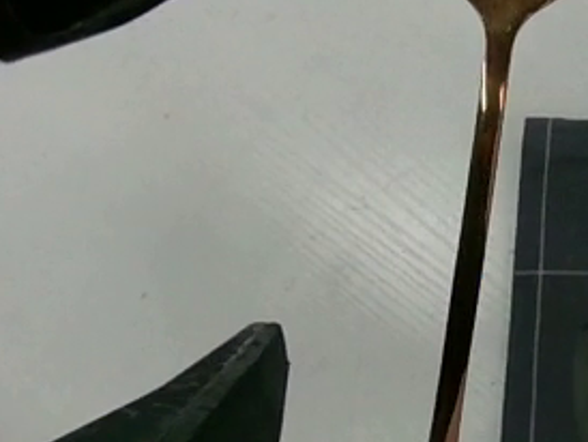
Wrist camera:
Operator: What's the as-the-crow-flies distance from the point at (243,275) to the point at (252,202), in millimetres? Number only.
Robot: 36
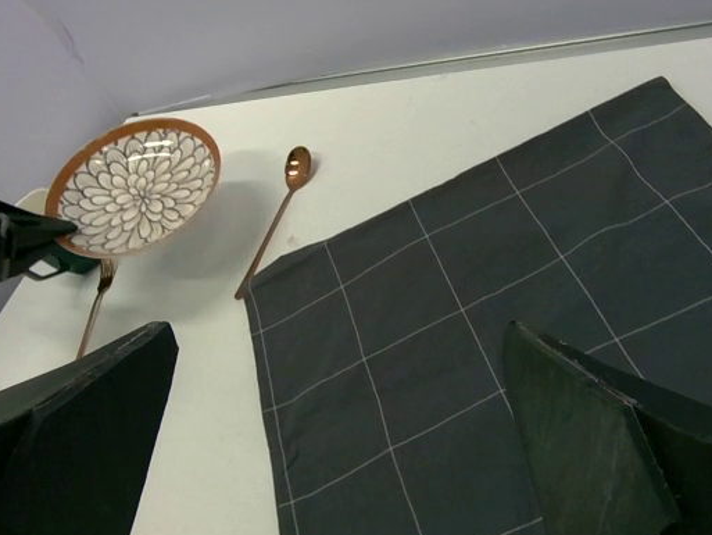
Operator: What's the as-the-crow-flies distance from the point at (36,238) to the point at (104,77), in millimetres? Number only.
Robot: 545
